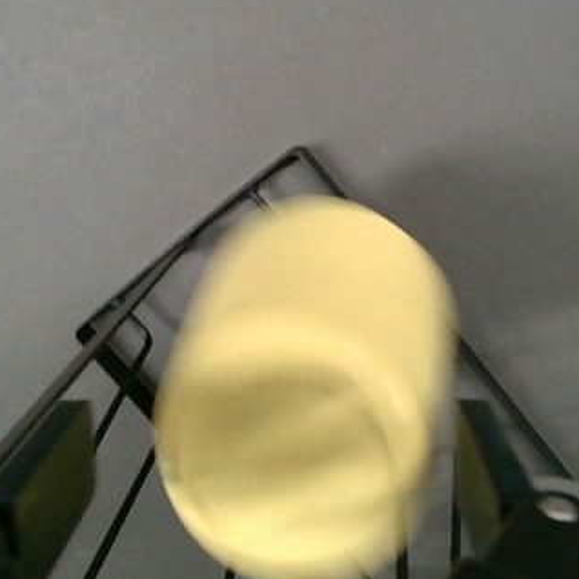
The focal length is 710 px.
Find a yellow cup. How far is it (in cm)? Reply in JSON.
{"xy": [306, 383], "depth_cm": 15.3}
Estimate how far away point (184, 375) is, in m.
0.160
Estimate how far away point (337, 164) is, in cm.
29.0
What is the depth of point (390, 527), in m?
0.153
